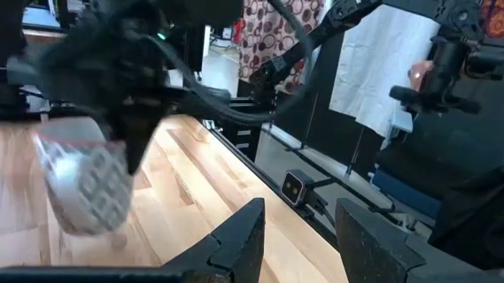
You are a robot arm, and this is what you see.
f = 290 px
fingertips to the hanging mug	0.225 m
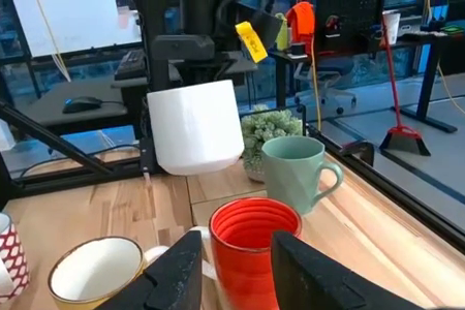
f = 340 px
fingertips to the red mug at x=255, y=253	0.182 m
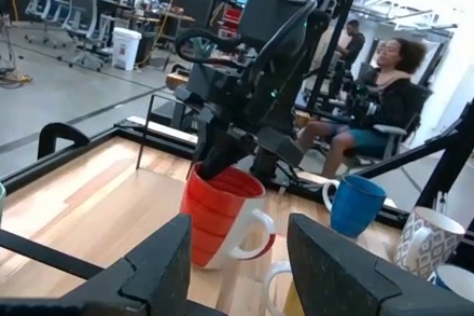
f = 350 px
fingertips to the red mug at x=221, y=215	0.261 m
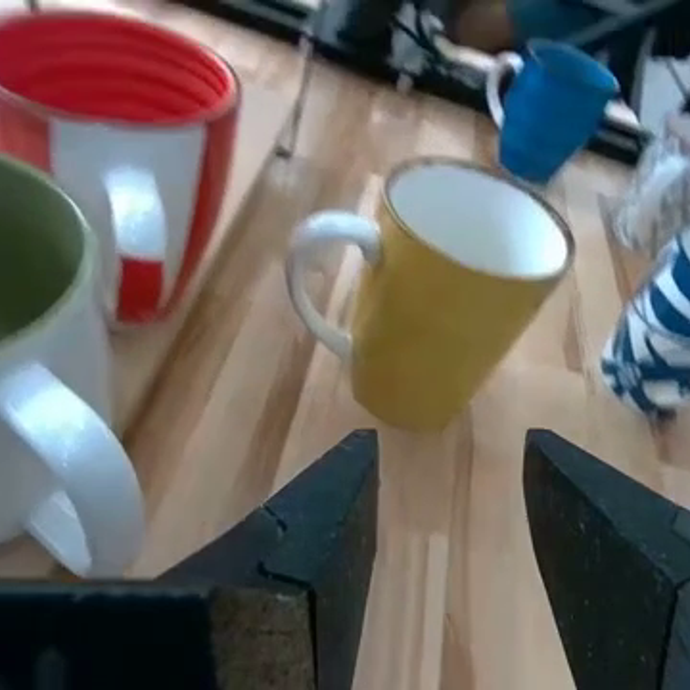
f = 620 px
fingertips to the mug	0.160 m
